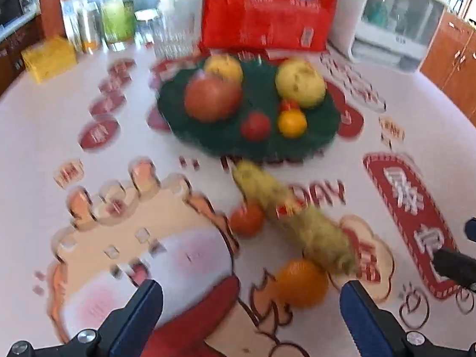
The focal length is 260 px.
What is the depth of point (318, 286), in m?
0.176
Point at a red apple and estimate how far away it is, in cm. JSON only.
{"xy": [212, 98], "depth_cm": 25.9}
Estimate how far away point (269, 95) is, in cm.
34.6
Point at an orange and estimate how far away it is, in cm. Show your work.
Pixel: (302, 280)
Edge pixels: (276, 283), (328, 283)
Size in the image = 328 − 276 = 52 px
Actual size ≈ 3.7 cm
Depth = focal length × actual size ÷ size in the image = 260 × 3.7 ÷ 52 = 18.5 cm
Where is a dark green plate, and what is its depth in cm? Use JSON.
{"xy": [220, 138], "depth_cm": 28.2}
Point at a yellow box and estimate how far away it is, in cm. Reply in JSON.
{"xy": [50, 58], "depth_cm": 33.4}
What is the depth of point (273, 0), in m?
0.360
